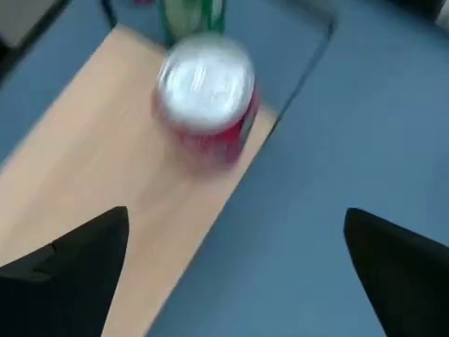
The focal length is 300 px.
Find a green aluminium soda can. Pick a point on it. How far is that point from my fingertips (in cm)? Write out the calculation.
Where the fingertips would meet: pixel (242, 221), depth ≈ 10.9 cm
Green aluminium soda can: pixel (193, 17), depth ≈ 27.0 cm
Ahead = object depth - fingertip depth = 27.0 - 10.9 = 16.1 cm
Right of the fingertips ≈ -2.8 cm
Down from the fingertips ≈ -15.5 cm
Total distance = √(ahead² + right² + down²) = √(16.1² + (-2.8)² + (-15.5)²) = 22.5 cm
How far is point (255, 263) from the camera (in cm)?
30.6
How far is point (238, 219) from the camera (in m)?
0.315
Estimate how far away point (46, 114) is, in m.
0.292
